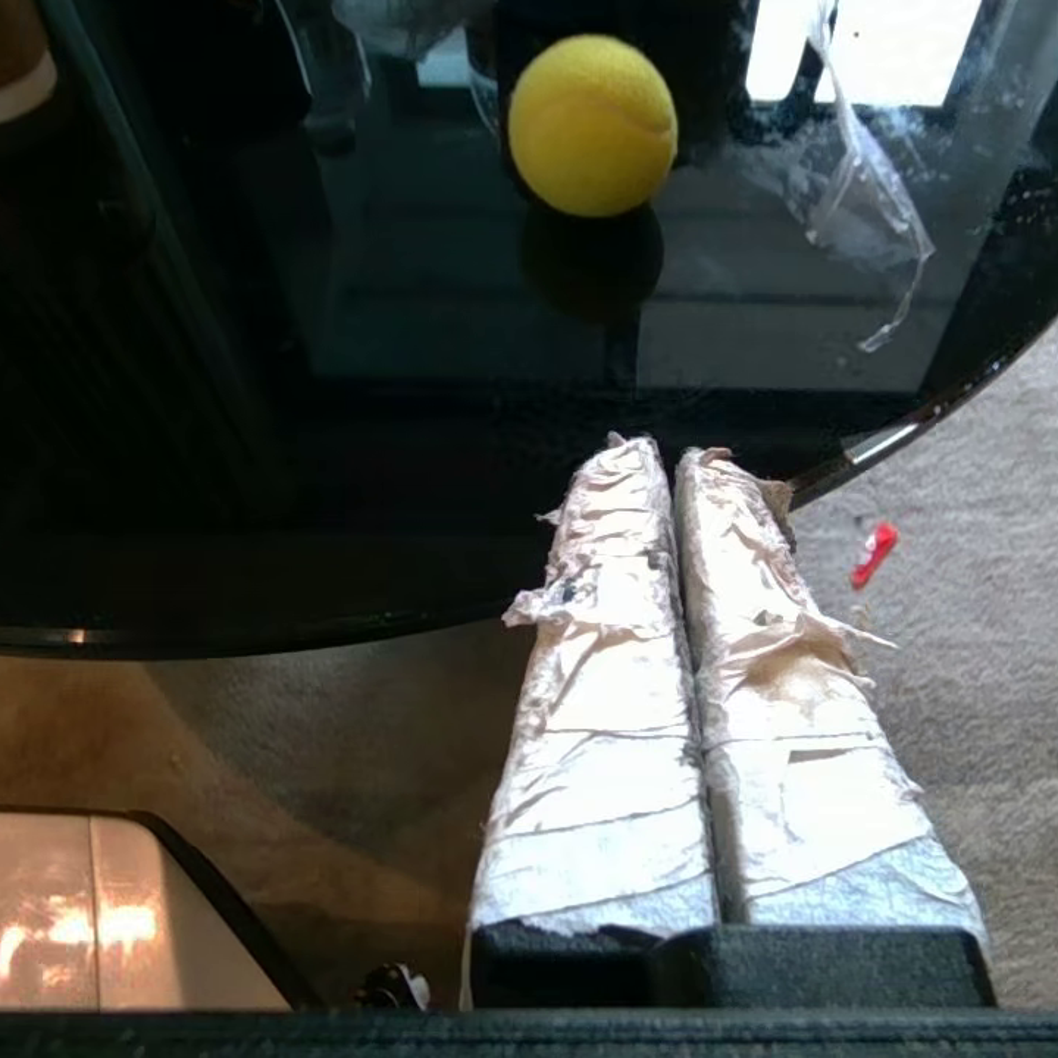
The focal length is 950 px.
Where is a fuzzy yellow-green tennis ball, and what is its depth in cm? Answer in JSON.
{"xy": [592, 108], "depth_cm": 34.1}
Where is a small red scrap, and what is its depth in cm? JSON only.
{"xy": [880, 541], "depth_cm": 80.5}
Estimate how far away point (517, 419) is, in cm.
34.0
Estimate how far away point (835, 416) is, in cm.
34.2
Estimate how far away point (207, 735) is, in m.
0.721
